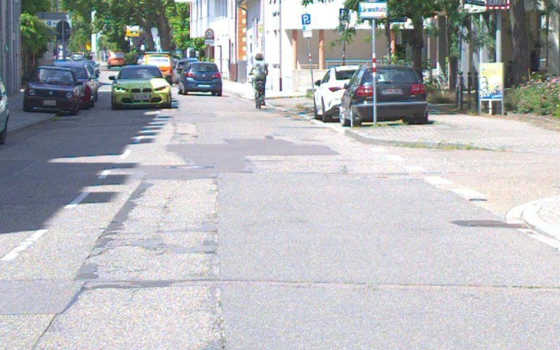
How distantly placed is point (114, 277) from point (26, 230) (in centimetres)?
469

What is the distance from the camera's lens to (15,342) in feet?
38.3

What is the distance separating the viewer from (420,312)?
42.8ft

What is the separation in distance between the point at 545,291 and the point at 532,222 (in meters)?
6.42

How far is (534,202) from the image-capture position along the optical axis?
2335 centimetres

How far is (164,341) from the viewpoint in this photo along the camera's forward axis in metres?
11.5

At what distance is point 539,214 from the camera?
21.4 meters

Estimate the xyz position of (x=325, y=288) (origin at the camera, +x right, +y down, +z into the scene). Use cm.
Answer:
(31, 77, 1445)

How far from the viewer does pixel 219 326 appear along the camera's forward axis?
12.2 m

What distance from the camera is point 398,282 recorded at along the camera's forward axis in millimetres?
14938

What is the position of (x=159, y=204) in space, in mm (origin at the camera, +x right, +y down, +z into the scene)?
(-1302, 320, 22960)

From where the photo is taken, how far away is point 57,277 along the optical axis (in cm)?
1495

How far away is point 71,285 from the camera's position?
47.5 feet

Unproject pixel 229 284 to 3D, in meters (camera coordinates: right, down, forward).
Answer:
(-0.35, 0.74, 14.59)

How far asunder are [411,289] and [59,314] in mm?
2788
